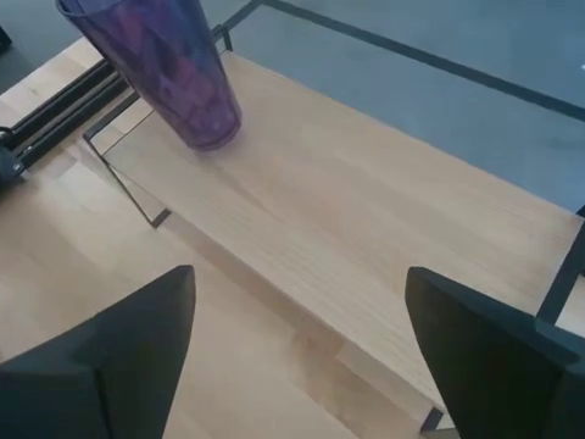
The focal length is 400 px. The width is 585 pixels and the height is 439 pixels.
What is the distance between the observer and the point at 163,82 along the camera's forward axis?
0.960ft

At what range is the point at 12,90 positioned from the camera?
0.678 m

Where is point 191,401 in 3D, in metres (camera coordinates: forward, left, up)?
(0.413, 0.108, -0.194)

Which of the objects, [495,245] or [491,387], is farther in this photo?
[495,245]

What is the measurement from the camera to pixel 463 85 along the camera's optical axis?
5.578 ft

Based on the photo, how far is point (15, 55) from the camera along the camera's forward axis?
2.027 m

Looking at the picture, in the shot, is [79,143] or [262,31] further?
[262,31]

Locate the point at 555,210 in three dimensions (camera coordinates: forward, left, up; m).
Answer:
(0.334, -0.216, 0.008)

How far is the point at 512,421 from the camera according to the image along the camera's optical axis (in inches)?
2.74

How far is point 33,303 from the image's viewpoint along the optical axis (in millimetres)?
479

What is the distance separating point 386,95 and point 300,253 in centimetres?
153.3

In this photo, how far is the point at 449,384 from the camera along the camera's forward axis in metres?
0.088

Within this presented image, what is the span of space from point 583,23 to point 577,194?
0.961 meters

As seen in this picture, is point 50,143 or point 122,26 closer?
point 122,26

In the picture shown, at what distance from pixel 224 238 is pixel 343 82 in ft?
5.167

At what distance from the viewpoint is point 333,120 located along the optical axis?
402 millimetres

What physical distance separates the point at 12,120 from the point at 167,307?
2.434ft
